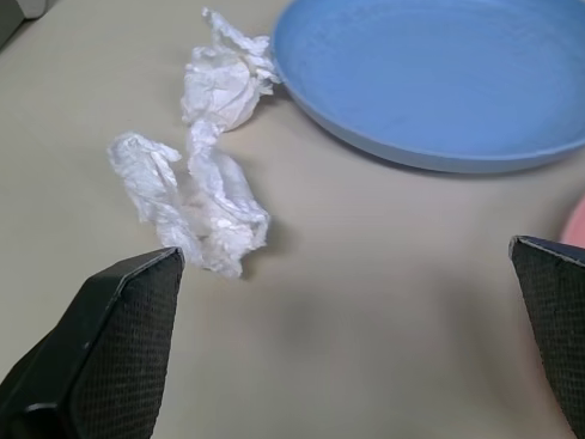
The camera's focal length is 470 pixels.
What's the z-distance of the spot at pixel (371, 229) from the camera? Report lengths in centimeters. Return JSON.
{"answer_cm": 19.1}

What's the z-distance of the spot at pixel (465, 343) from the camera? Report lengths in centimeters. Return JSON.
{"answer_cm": 15.5}

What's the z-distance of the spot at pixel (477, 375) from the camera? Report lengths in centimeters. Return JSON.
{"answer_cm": 14.7}

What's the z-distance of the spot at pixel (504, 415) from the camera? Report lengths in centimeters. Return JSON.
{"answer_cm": 13.4}

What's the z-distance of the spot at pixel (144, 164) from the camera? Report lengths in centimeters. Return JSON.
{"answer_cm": 16.7}

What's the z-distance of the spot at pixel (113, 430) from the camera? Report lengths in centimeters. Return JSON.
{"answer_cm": 6.5}

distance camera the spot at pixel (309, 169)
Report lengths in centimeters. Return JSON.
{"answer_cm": 21.6}

